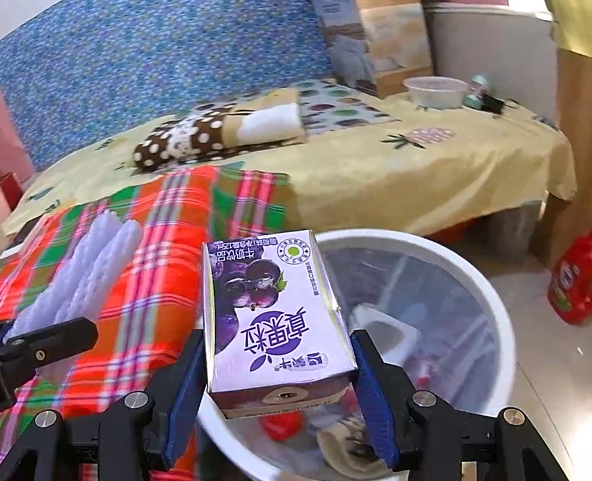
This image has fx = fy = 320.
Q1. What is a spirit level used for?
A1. It is used to check whether a surface is perfectly horizontal or vertical.

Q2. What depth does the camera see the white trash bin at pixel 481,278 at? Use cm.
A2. 23.2 cm

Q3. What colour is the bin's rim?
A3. White

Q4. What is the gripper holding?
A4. It is holding a purple and white drink carton with berries pictured on it.

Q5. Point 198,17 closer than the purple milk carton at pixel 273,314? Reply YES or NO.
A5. NO

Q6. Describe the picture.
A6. A gripper holds an upside-down drink carton over a white-rimmed bin, beside a bed with a plaid cloth and patterned bedding.

